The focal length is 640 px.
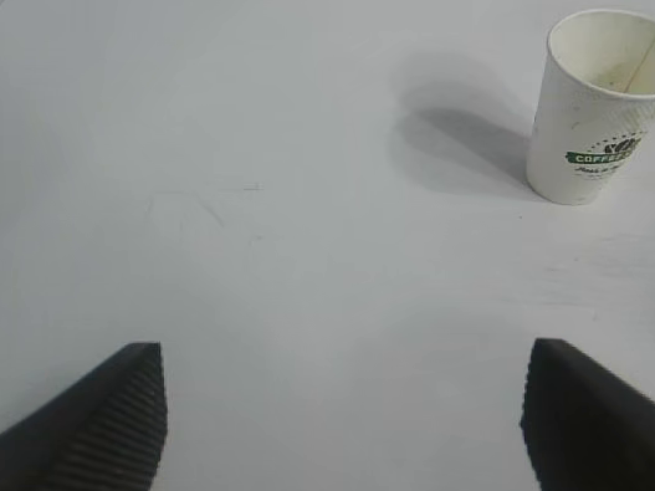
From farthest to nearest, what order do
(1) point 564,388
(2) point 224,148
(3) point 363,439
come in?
(2) point 224,148 → (3) point 363,439 → (1) point 564,388

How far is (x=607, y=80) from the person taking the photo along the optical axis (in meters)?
0.430

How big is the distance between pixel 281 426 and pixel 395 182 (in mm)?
200

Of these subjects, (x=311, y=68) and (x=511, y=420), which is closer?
(x=511, y=420)

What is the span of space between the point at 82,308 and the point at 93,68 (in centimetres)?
23.7

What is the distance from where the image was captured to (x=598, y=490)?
94 millimetres

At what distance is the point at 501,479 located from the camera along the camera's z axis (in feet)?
1.148

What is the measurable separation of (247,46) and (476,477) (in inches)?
15.82

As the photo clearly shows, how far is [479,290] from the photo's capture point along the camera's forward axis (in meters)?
0.421

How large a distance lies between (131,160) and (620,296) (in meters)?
0.362

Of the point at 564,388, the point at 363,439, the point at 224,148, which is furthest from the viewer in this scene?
the point at 224,148

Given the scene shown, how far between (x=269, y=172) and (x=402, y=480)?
0.241m

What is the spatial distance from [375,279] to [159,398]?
0.313m

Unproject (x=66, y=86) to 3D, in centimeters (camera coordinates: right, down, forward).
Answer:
(-21.5, -13.1, 53.9)

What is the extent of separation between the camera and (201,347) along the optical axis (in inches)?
15.72

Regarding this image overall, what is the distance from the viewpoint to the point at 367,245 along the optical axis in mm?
443

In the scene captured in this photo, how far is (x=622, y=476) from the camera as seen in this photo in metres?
0.087

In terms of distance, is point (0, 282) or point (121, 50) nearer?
point (0, 282)

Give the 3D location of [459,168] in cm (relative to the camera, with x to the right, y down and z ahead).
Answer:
(10.0, -5.9, 48.4)

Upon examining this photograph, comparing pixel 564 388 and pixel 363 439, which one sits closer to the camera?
pixel 564 388

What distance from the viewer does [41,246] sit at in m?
0.445

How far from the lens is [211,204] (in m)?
0.466

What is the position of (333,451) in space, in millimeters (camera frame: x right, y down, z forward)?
(4, 115, 360)
